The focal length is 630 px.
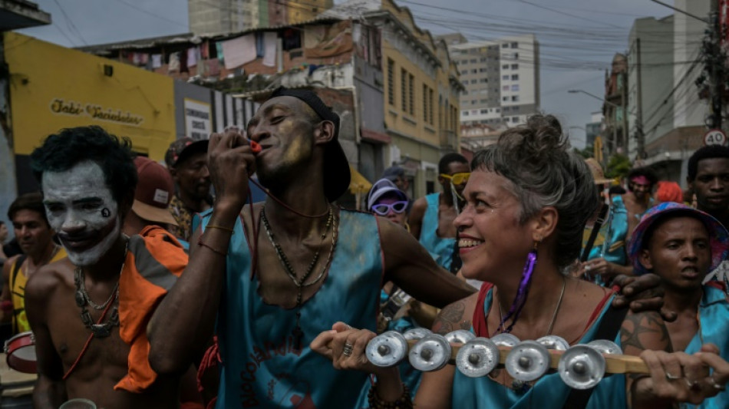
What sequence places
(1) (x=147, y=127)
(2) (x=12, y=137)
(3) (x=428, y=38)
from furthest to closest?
(3) (x=428, y=38) > (1) (x=147, y=127) > (2) (x=12, y=137)

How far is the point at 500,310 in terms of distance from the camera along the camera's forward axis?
2.20m

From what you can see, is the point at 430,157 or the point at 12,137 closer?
the point at 12,137

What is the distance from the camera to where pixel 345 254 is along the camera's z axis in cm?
237

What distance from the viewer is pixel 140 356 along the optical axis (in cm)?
250

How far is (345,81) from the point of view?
77.3 feet

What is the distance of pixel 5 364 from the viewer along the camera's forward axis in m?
3.59

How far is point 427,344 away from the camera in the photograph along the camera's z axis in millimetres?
1647

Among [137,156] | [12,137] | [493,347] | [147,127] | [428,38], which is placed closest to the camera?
[493,347]

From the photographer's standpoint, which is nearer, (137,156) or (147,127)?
(137,156)

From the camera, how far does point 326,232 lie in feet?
7.93

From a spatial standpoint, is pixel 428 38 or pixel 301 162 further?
pixel 428 38

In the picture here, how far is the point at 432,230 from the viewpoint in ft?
19.5

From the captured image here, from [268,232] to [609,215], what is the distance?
390cm

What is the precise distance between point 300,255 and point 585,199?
3.38ft

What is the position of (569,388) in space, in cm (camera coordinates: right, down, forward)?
(61, 55, 189)

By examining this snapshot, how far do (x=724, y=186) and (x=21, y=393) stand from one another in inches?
179

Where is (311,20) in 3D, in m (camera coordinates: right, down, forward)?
(-1.99, -6.88, 23.59)

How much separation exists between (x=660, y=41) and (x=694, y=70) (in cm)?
1231

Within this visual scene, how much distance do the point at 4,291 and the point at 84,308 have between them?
2.51m

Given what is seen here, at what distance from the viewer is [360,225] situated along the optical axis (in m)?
2.45

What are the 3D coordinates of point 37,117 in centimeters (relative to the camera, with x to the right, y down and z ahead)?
(-564, -151, 1088)

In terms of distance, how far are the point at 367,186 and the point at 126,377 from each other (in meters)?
15.1
